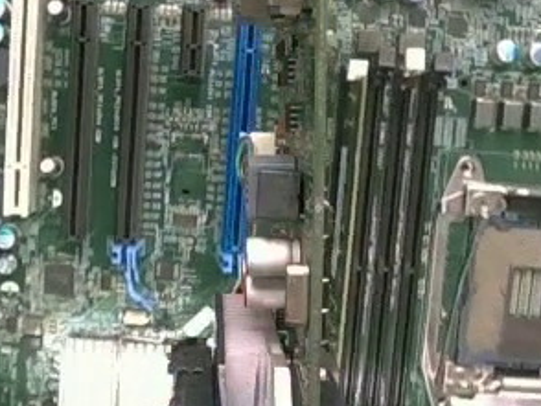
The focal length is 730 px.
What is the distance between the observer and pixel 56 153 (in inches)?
10.64

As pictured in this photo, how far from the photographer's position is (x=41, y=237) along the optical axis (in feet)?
0.904

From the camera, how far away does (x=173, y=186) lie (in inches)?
10.90

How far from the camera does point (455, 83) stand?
0.915 ft

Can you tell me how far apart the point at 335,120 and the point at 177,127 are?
2.36 inches

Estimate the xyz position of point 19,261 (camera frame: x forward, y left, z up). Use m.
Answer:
(0.276, 0.098, -0.023)

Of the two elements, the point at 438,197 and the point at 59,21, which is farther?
the point at 438,197

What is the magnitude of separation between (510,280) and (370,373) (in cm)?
6.5

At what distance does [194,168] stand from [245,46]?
0.050 m

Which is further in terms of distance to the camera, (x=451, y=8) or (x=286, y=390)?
(x=451, y=8)

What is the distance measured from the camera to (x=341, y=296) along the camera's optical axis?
286 mm

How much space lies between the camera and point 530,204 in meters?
0.287

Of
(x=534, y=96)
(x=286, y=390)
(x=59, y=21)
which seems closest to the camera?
(x=286, y=390)

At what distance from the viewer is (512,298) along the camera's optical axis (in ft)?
0.964

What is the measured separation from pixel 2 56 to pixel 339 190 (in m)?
0.135

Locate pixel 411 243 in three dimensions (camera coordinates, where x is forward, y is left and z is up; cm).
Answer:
(28.6, -5.4, -1.5)

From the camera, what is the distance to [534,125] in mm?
277
